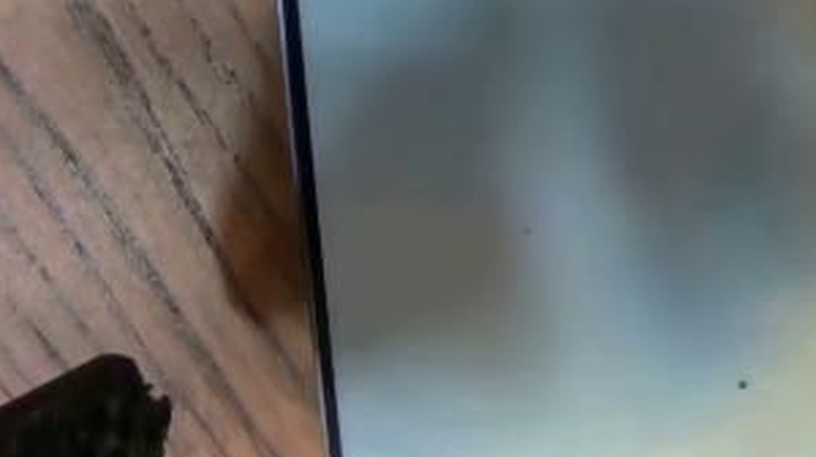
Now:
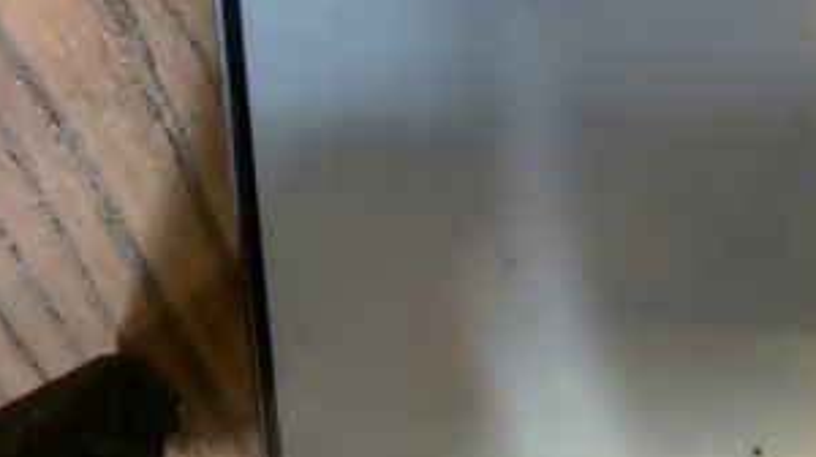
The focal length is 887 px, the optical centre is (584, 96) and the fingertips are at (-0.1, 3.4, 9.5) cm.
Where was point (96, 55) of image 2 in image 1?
[101, 102]
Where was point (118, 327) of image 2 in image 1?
[136, 333]
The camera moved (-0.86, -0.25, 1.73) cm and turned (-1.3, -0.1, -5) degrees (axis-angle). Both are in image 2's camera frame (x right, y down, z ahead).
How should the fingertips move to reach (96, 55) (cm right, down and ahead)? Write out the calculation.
Match in image 1: (101, 102)
Lens distortion: small
With the camera's turn undone = (101, 102) rotated by (1.3, 0.1, 5) degrees = (105, 40)
Disparity in y = 40 − 55 = -15 px
Pixels from centre = 40 − 96 = -56 px
Depth = (focal length × move down − pixels from centre × move ahead) ÷ disparity = (887 × (-0.25) − (-56) × 1.73) ÷ (-15) = (-221.75 − (-96.88)) ÷ (-15) = -124.87 ÷ (-15) = 8.3 cm
Right of the camera = (x − centre x) × depth ÷ focal length = (96 − 584) × 8.3 ÷ 887 = -4.6 cm
Down from the camera = (y − centre y) × depth ÷ focal length = (55 − 96) × 8.3 ÷ 887 = -0.4 cm
From the fingertips = (right, down, depth) − fingertips = (-4.6, -0.4, 8.3) − (-0.1, 3.4, 9.5) = (-4.5, -3.8, -1.2) cm
Between the fingers? no
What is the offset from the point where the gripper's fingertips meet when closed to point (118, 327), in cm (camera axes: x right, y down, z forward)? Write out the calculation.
Match in image 1: (136, 333)
Lens distortion: small
With the camera's turn undone = (136, 333) rotated by (1.3, 0.1, 5) degrees = (122, 272)
Disparity in y = 272 − 327 = -55 px
Pixels from centre = 272 − 96 = 176 px
Depth = (focal length × move down − pixels from centre × move ahead) ÷ disparity = (887 × (-0.25) − 176 × 1.73) ÷ (-55) = (-221.75 − 304.48) ÷ (-55) = -526.23 ÷ (-55) = 9.6 cm
Right of the camera = (x − centre x) × depth ÷ focal length = (118 − 584) × 9.6 ÷ 887 = -5.0 cm
Down from the camera = (y − centre y) × depth ÷ focal length = (327 − 96) × 9.6 ÷ 887 = 2.5 cm
From the fingertips = (right, down, depth) − fingertips = (-5.0, 2.5, 9.6) − (-0.1, 3.4, 9.5) = (-4.9, -0.9, 0.1) cm
Between the fingers? maybe
